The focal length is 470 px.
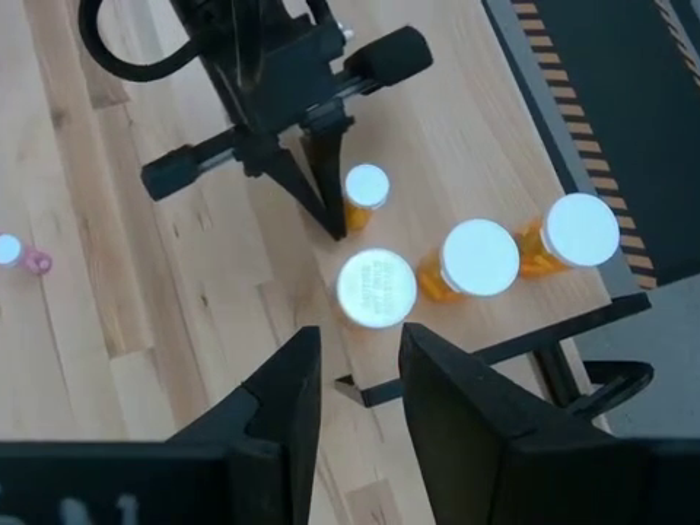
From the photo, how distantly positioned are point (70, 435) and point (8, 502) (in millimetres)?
471

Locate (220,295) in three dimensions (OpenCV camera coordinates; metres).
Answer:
(-0.129, 0.033, 0.464)

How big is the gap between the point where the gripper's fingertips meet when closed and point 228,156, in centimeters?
20.8

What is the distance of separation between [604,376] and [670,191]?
128.9 cm

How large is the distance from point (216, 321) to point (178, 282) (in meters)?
0.055

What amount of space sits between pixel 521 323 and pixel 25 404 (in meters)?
0.440

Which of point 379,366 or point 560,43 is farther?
point 560,43

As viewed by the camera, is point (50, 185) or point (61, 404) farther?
point (50, 185)

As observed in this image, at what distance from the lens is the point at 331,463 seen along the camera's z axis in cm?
44.5

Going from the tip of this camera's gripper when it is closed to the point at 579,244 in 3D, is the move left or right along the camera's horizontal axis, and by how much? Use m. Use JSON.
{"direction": "right", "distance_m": 0.133}

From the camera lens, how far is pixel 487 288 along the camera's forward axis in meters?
0.275

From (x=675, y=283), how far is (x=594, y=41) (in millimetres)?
817

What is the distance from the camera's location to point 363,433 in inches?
17.89

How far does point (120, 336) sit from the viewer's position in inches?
17.43

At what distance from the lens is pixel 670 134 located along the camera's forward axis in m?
1.567

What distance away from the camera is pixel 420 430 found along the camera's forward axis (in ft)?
0.299

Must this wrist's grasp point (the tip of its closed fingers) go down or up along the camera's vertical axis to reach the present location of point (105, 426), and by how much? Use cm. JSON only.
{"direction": "down", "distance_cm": 13.5}

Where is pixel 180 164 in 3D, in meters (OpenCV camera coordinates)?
(-0.097, -0.056, 0.264)

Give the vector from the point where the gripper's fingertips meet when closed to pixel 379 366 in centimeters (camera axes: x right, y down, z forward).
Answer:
(1.7, 5.2, 21.5)

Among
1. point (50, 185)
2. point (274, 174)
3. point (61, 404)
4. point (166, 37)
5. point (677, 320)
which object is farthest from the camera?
point (677, 320)

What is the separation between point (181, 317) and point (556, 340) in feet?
1.080

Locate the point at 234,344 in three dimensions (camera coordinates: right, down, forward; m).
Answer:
(-0.114, 0.080, 0.456)

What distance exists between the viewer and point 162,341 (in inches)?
17.59

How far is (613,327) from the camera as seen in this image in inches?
55.16

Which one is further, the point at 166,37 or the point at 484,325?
the point at 166,37

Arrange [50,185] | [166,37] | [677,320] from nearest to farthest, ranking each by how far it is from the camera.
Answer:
[50,185], [166,37], [677,320]

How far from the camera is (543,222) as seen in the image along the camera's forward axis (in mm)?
297
